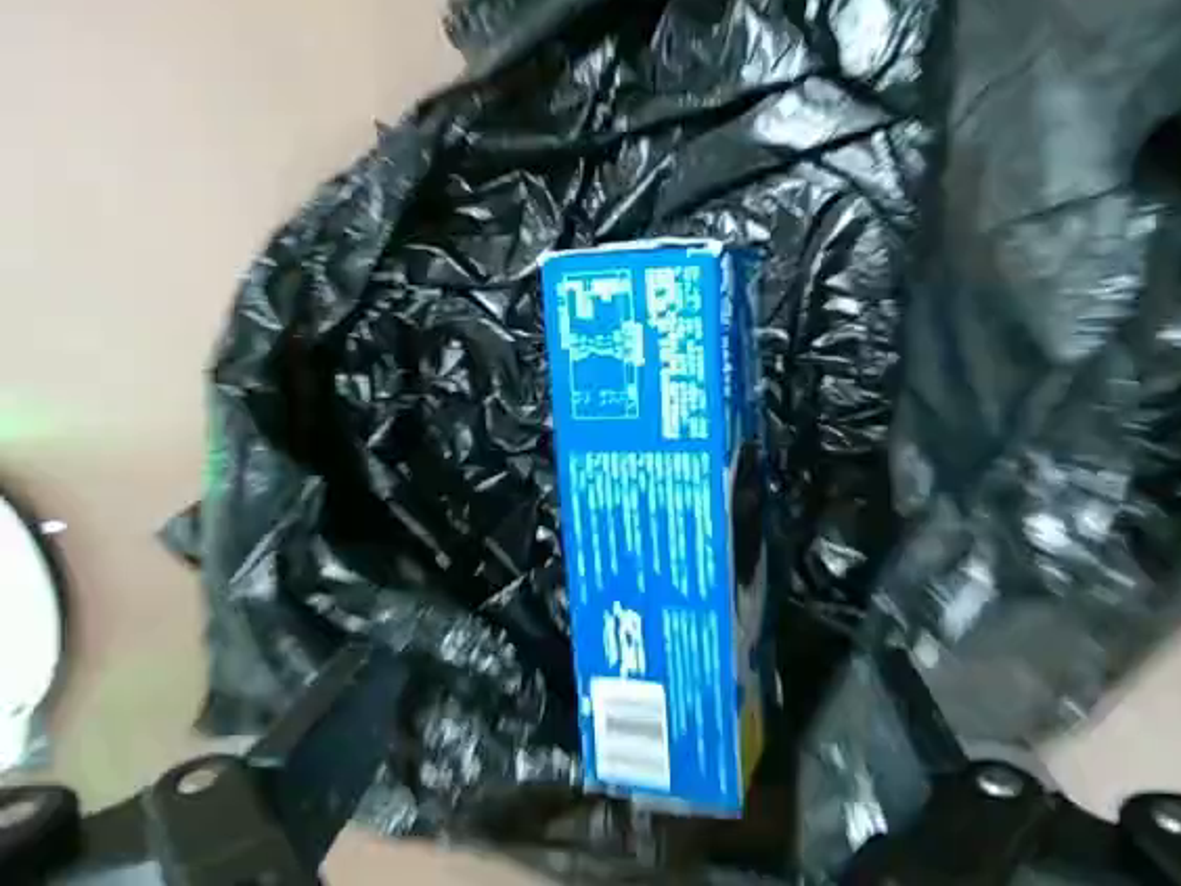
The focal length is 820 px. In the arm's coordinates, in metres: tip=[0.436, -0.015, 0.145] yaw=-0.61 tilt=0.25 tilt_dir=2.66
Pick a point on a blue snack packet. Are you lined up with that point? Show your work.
Blue snack packet: pixel (650, 507)
Spot straight below the gripper: (724, 520)
Gap right in the image ~ -0.022 m
Gap up in the image ~ 0.002 m
Image right, in the arm's axes = (cos(yaw), sin(yaw)) = (cos(-0.61), sin(-0.61)) = (0.820, -0.573)
Image up, in the arm's axes = (-sin(yaw), cos(yaw)) = (0.573, 0.820)
Move = gap right * image right + gap up * image up = -0.022 * (0.820, -0.573) + 0.002 * (0.573, 0.820) = (-0.017, 0.014) m
New position = tip + move = (0.436, -0.015) + (-0.017, 0.014) = (0.419, -0.001) m
Length of the move = sqrt((-0.017)**2 + 0.014**2) = 0.022 m
Lined up (within 0.02 m)? 0.022 >= 0.02, so no
